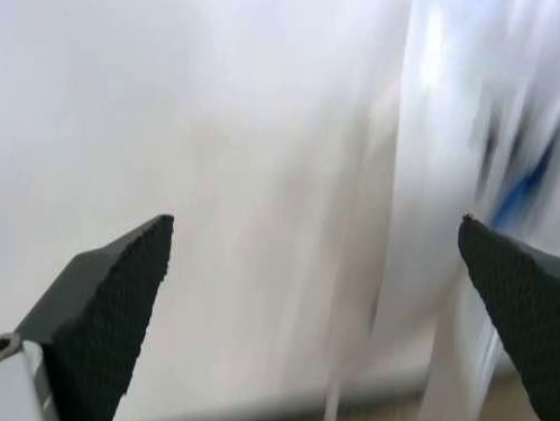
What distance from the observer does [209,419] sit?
0.477m

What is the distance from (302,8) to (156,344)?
0.271m

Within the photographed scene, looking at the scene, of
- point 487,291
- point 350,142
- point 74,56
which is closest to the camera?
point 487,291

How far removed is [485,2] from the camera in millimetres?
194

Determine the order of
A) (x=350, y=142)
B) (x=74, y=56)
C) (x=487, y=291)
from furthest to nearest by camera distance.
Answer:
(x=350, y=142), (x=74, y=56), (x=487, y=291)

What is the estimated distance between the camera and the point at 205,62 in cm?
21.2

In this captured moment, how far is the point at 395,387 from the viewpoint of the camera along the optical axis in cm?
57.1

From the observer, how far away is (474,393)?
0.306m

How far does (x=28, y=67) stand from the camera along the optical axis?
191mm

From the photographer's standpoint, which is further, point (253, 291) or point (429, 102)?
point (253, 291)

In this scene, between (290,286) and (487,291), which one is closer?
(487,291)

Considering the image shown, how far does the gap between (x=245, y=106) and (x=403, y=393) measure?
49.9 centimetres

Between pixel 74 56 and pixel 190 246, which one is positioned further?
pixel 190 246

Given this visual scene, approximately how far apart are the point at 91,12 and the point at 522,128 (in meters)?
0.234

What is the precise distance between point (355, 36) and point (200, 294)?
0.683ft

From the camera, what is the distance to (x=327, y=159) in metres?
0.274

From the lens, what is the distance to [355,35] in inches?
8.84

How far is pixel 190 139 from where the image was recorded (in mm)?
238

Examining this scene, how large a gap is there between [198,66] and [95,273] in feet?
0.472

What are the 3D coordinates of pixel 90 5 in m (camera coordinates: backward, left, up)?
(-0.183, 0.094, 0.076)

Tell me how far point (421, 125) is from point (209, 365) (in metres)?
0.304

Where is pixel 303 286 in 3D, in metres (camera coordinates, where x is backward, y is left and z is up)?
(-0.355, -0.023, -0.056)

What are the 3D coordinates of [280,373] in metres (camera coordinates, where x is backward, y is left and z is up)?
(-0.451, 0.000, -0.152)
